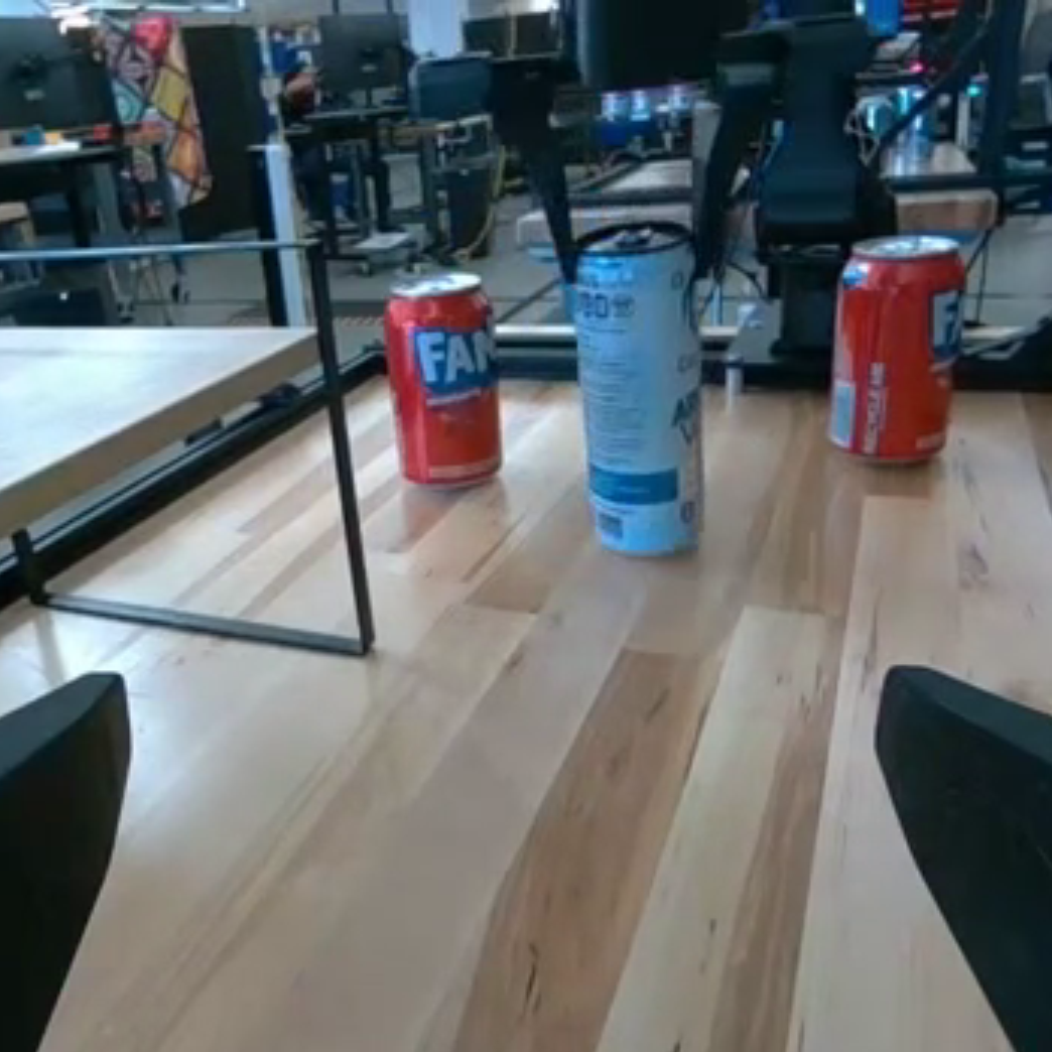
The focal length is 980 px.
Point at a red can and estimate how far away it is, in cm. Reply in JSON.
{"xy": [902, 285], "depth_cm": 53.2}
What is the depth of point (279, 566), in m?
0.54
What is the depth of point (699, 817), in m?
0.33
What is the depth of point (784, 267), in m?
0.70
